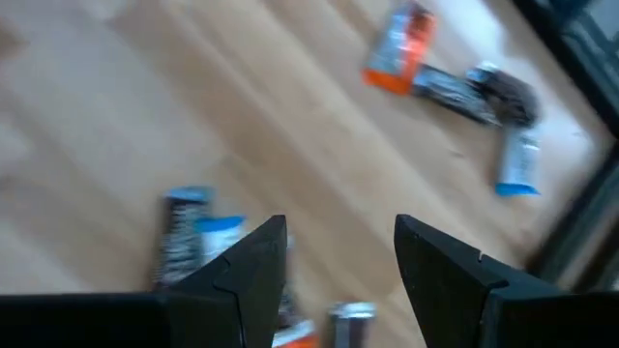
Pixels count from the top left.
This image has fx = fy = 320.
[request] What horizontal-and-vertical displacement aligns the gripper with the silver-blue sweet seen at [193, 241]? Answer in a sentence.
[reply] Centering the claw on the silver-blue sweet seen at [193, 241] means moving it 92mm to the left and 59mm down.
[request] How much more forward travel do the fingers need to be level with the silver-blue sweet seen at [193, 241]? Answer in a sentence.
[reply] Moving straight along its axis, the tool tip reaches the level of the silver-blue sweet seen at [193, 241] after 83mm.
